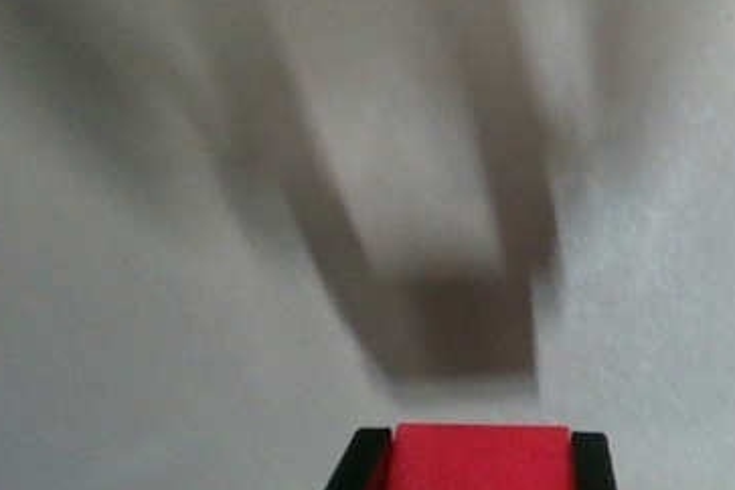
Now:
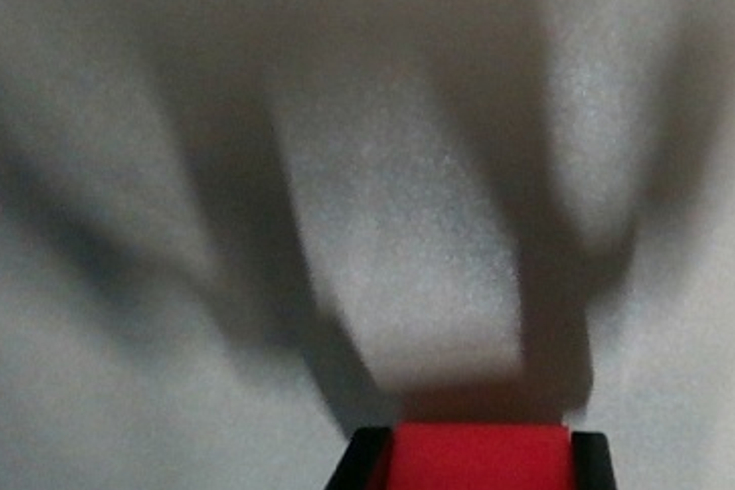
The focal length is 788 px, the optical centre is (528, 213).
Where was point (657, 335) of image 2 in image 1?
out of view
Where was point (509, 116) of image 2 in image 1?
hidden
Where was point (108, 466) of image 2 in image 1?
out of view
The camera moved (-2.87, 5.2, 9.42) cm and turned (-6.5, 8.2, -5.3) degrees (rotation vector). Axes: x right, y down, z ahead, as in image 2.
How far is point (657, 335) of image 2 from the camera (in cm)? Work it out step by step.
Same point in image 1: out of view, so can't triangulate
Estimated depth: about 14.8 cm
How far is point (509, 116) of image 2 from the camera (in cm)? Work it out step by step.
Same point in image 1: hidden, so can't triangulate
Estimated depth: about 11.6 cm
